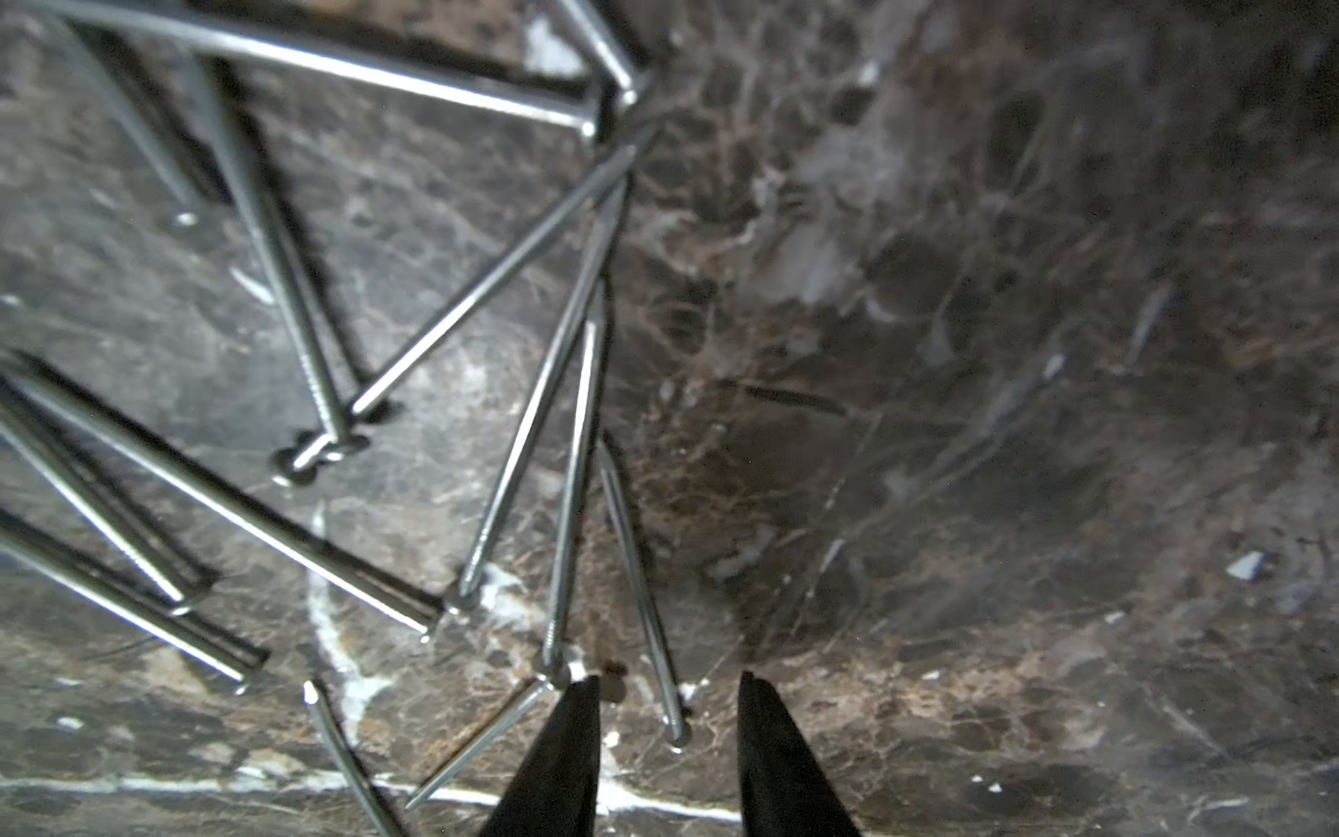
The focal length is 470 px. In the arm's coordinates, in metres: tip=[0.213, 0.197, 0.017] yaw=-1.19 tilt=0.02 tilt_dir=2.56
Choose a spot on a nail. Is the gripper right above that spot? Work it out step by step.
Nail: pixel (220, 36)
Where the gripper would land: (666, 665)
Gap right in the image ≈ -0.050 m
Gap up in the image ≈ 0.101 m
Image right, in the arm's axes = (cos(yaw), sin(yaw)) = (cos(-1.19), sin(-1.19)) = (0.372, -0.928)
Image up, in the arm's axes = (-sin(yaw), cos(yaw)) = (0.928, 0.372)
Move = gap right × image right + gap up × image up = -0.050 × (0.372, -0.928) + 0.101 × (0.928, 0.372) = (0.075, 0.084) m
Goal = tip + move = (0.213, 0.197) + (0.075, 0.084) = (0.288, 0.281) m
Length of the move = √(0.075² + 0.084²) = 0.113 m
Lined up (within 0.02 m)? 0.113 ≥ 0.02, so no
